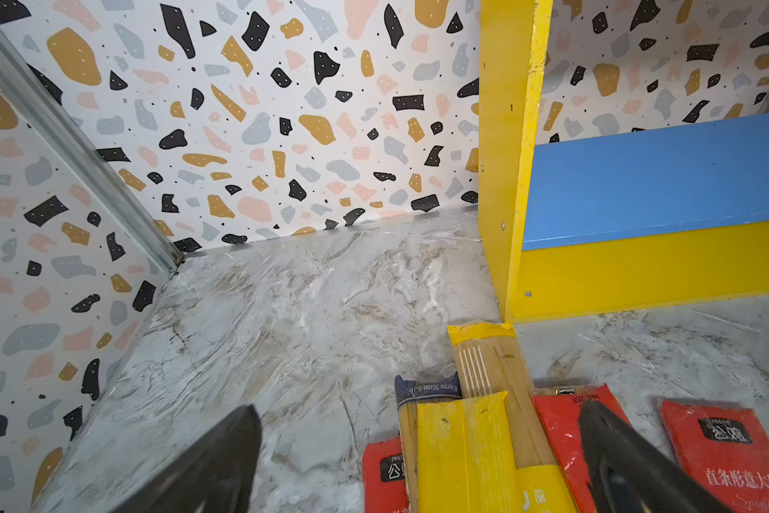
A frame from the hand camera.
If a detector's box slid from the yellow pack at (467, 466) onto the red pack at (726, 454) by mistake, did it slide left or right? right
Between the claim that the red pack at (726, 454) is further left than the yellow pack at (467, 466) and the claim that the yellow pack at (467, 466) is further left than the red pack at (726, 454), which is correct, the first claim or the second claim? the second claim
